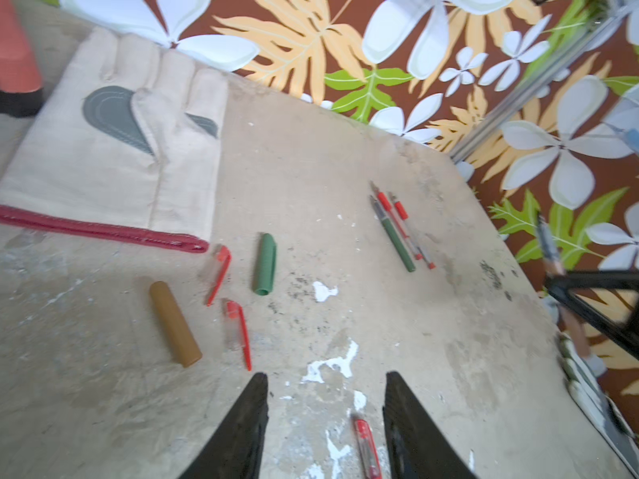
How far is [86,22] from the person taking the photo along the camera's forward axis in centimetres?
29.8

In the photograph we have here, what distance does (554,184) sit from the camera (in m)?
0.601

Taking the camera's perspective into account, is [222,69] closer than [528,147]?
Yes

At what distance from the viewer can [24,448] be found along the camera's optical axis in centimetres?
13.8

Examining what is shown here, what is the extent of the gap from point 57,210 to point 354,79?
478 millimetres

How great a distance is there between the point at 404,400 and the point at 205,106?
1.086ft

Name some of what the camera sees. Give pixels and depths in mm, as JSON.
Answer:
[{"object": "tan cap", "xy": [174, 323], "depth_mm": 186}, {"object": "table", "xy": [401, 311], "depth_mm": 324}, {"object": "glove", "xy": [111, 157], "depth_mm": 224}]

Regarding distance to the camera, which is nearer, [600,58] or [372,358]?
[372,358]

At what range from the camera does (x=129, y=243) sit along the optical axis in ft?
0.686

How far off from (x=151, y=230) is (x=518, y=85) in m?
0.819

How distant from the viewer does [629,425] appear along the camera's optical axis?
498 millimetres

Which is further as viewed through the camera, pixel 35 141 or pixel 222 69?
pixel 222 69

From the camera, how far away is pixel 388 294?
327 millimetres

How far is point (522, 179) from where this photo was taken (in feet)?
2.151

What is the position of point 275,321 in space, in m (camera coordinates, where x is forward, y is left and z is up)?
(0.237, 0.038, -0.067)

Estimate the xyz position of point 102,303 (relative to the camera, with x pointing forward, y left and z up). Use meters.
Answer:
(0.182, 0.144, -0.040)

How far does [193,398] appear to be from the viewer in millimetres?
182

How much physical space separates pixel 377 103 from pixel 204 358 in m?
0.549
